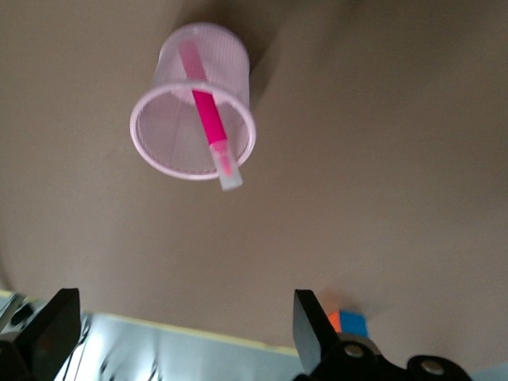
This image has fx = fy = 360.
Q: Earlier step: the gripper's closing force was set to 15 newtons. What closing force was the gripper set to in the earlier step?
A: The closing force was set to 15 newtons.
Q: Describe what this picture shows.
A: A pink marker stands in a light pink mesh cup on a brown surface, with black gripper fingers and a small orange and blue object near the bottom edge.
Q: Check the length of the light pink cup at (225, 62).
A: 4.7 inches.
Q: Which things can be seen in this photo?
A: Pink mesh cup, pink marker, orange and blue object, brown surface, black gripper fingers
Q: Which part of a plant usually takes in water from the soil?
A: The roots usually take in water from the soil.
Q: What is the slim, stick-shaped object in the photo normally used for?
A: It is normally used for writing, drawing or highlighting.
